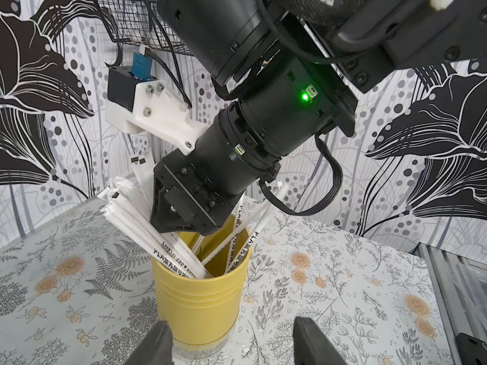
To find the straws seen at (141, 219) in a copy of this photo flipped top-to-bottom, should you look on the right or left?
left
Suppose the wrist-camera picture is spun 180 degrees. Of the straws seen at (141, 219) or the cup seen at (199, 294), which ends up closer to the image's top?
the cup
Which gripper side, right or left, should face away from the straws seen at (141, 219) for a sideways push, as the camera sees it?
right
